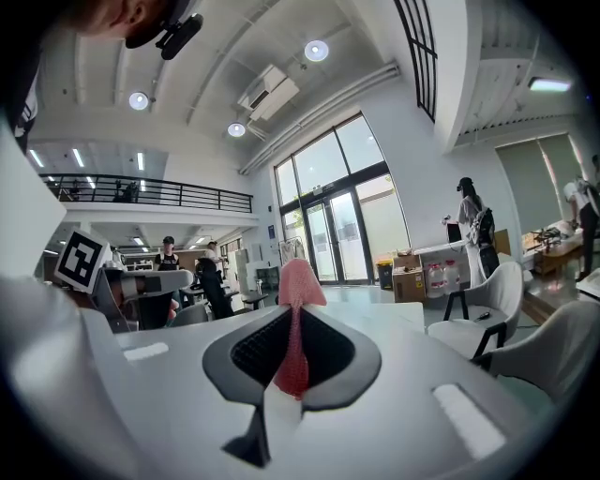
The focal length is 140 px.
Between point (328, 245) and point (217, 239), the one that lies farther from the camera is point (217, 239).
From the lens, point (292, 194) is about 15 ft away.
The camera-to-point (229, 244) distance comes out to 21 ft.
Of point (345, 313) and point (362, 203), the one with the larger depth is point (362, 203).
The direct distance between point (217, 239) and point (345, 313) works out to 25 ft.
